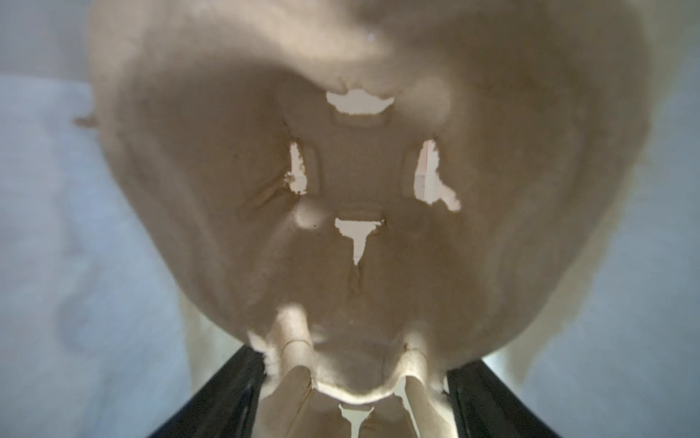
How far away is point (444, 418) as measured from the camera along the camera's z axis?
2.97 inches

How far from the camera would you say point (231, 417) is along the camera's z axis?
7.4 centimetres

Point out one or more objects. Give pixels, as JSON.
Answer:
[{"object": "brown pulp cup carrier", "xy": [360, 189]}]

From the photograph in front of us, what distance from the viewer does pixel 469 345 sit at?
0.082m

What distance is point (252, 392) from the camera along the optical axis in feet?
0.255

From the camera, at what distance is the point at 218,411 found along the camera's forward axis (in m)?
0.072

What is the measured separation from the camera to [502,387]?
0.216 feet

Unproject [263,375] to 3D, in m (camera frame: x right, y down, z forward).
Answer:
(-0.029, 0.050, 0.080)

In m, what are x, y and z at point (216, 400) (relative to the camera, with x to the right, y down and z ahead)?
(-0.040, 0.052, 0.071)

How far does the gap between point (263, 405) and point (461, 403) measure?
0.061 m

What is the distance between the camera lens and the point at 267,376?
0.080 meters

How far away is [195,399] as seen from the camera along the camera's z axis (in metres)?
0.068

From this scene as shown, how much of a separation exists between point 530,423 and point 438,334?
0.113ft
